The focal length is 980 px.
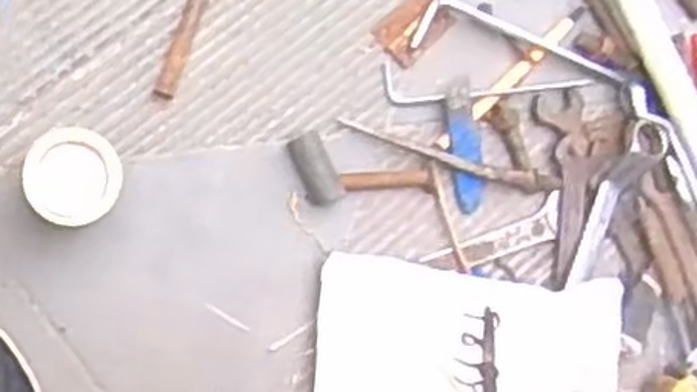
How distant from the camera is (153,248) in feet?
1.948

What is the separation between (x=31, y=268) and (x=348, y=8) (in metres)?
0.260

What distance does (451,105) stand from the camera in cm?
64.9

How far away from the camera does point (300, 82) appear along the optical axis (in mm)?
629

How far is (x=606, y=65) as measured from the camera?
27.01 inches

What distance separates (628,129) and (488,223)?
109 mm

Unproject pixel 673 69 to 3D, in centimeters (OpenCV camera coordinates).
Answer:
(20.1, -8.1, 67.7)

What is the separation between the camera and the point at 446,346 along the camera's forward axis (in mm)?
630

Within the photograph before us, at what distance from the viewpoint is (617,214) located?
0.685 m

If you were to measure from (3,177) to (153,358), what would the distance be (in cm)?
14.4

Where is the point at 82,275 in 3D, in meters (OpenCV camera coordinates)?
(-0.160, 0.049, 0.577)

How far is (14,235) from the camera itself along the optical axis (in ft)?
1.850

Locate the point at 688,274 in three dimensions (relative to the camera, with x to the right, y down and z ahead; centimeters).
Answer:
(21.5, 5.1, 69.6)

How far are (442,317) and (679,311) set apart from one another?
169 mm

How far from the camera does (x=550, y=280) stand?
0.674 metres

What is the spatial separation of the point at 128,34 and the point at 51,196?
5.03 inches

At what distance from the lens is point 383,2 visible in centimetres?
64.4
